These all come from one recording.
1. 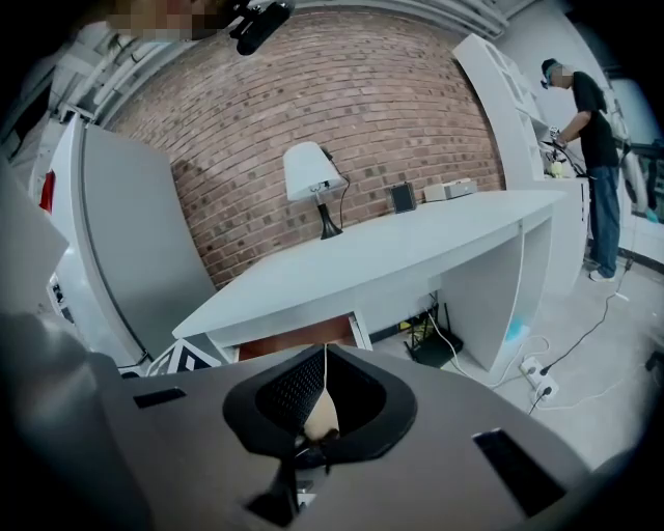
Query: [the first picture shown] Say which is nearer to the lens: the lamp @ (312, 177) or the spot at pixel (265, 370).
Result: The spot at pixel (265, 370).
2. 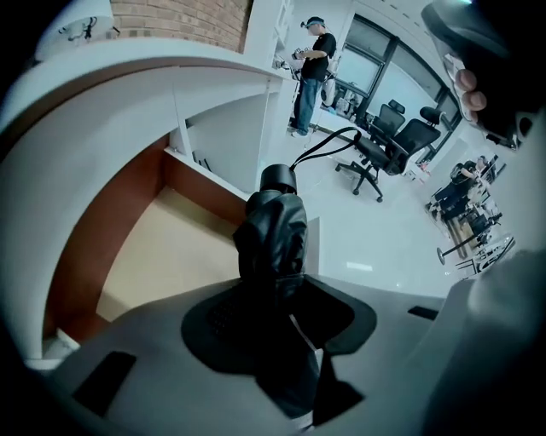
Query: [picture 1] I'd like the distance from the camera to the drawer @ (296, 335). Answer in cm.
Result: 33.6 cm.
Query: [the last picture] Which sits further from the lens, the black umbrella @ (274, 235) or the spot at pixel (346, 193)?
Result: The spot at pixel (346, 193).
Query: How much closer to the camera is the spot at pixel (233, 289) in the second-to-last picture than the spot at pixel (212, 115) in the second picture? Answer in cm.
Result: 17.7 cm.
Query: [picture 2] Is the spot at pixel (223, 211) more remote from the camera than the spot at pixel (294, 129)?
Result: No.
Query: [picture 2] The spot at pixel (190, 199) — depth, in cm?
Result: 21.9 cm.
